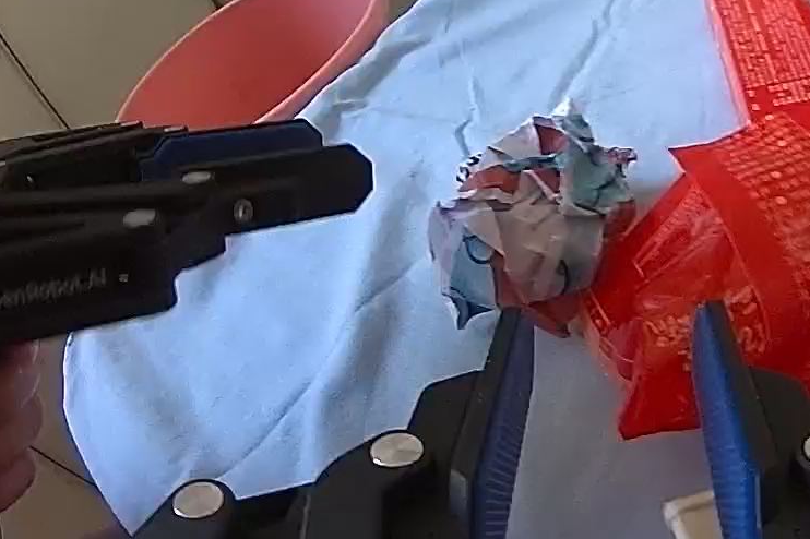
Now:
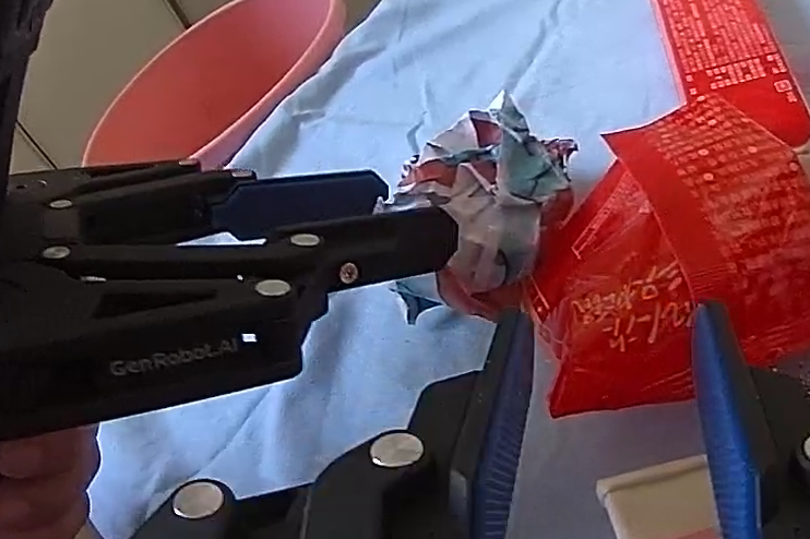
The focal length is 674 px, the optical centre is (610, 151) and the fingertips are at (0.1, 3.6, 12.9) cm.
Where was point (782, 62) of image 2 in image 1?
out of view
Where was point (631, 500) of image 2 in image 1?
[698, 521]
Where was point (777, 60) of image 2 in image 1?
out of view
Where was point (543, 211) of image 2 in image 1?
[606, 222]
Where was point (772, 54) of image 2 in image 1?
out of view
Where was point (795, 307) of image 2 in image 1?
out of view
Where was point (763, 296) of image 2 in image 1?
out of view
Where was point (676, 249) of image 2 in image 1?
[749, 272]
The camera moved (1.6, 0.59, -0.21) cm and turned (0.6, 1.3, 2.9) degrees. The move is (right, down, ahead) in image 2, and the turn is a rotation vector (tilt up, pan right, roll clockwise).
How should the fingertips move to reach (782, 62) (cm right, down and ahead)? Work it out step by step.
In image 1: out of view, so can't triangulate
Depth by eye ≈ 24.1 cm
Right of the camera ≈ 6.3 cm
Down from the camera ≈ -3.3 cm
From the fingertips = (right, down, depth) − fingertips = (6.3, -3.3, 24.1) − (0.1, 3.6, 12.9) = (6.2, -6.9, 11.2) cm
Would closing now pinch that exact spot? no
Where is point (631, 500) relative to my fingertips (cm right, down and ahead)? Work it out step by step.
In image 1: (698, 521)
Lens distortion: too large to triangulate
Depth by eye ≈ 13.2 cm
Right of the camera ≈ 0.4 cm
Down from the camera ≈ 7.6 cm
From the fingertips = (right, down, depth) − fingertips = (0.4, 7.6, 13.2) − (0.1, 3.6, 12.9) = (0.3, 4.0, 0.3) cm
Would closing now pinch that exact spot? no
